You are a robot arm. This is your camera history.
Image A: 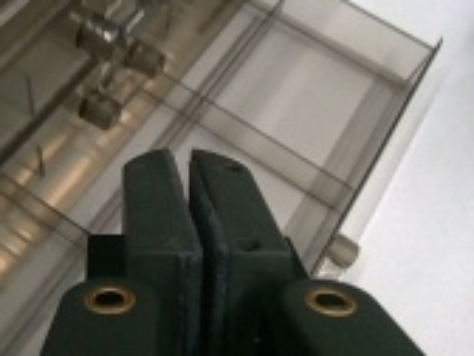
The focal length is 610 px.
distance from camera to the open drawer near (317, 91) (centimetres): 27.7
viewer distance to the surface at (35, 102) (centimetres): 15.6
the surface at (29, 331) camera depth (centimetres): 20.2
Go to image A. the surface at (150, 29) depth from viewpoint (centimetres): 20.4
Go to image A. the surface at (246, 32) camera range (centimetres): 28.6
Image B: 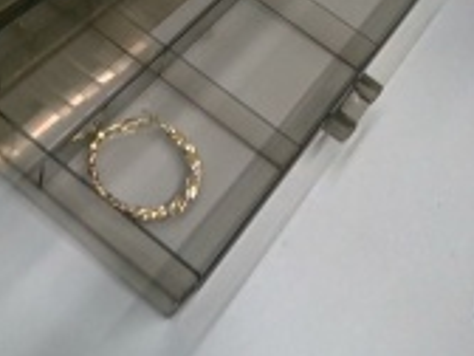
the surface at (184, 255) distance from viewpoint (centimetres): 22.7
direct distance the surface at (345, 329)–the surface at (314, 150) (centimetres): 7.5
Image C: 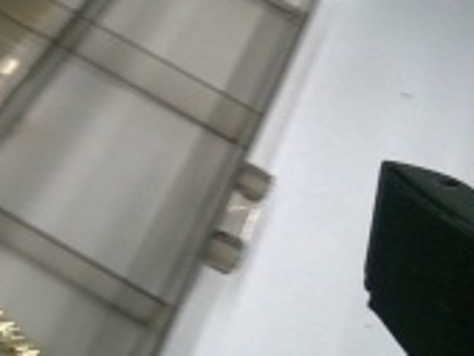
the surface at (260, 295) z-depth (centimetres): 18.7
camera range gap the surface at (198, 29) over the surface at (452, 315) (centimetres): 14.5
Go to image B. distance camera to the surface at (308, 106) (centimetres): 27.8
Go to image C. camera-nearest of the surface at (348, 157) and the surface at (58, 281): surface at (58, 281)
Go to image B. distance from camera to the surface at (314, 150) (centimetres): 26.8
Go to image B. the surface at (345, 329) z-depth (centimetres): 23.2
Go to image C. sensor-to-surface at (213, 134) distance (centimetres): 21.0
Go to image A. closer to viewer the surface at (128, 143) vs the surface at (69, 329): surface at (69, 329)
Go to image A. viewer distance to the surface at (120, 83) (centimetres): 19.2
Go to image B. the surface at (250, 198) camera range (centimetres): 24.6
